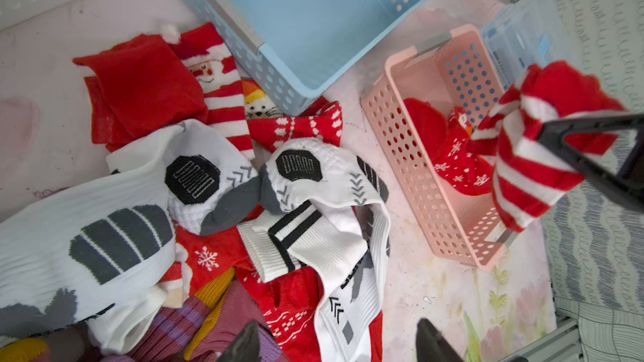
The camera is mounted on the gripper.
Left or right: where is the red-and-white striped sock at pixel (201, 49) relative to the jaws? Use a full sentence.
To reach the red-and-white striped sock at pixel (201, 49), the hand has to go left.

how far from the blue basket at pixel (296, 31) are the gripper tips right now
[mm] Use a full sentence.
The separation between the fingertips and the blue basket at pixel (296, 31) measures 359 millimetres.

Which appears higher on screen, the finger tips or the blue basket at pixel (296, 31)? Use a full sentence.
In the picture, the blue basket at pixel (296, 31) appears higher than the finger tips.

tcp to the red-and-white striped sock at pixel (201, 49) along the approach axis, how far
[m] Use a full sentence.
Only counting the approach direction, the red-and-white striped sock at pixel (201, 49) is forward of the fingertip plane by 0.25 metres.

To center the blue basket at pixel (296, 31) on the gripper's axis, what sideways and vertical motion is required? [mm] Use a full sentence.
To line the gripper up with the blue basket at pixel (296, 31) in its own frame, it should move 57 millimetres left and 125 millimetres up.

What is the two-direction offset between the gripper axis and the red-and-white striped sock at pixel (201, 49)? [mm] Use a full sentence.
The alignment correction needed for the red-and-white striped sock at pixel (201, 49) in the gripper's own frame is 154 millimetres left and 101 millimetres up.

